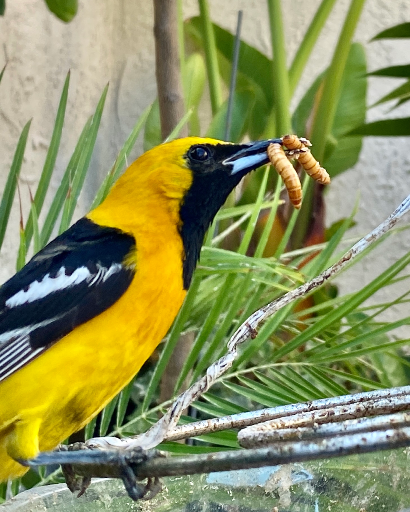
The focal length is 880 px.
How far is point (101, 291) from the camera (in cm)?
27.8
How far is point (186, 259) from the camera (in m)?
0.294
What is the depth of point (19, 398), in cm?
27.1
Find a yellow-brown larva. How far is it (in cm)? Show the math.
Location: (286, 173)
Edges: (272, 144), (300, 205)
Apparent size = sqrt((300 - 272)**2 + (205 - 144)**2) = 67 px
Physical size ~ 2.0 cm
Depth = focal length * physical size / apparent size = 880 * 2.0 / 67 = 26.3 cm
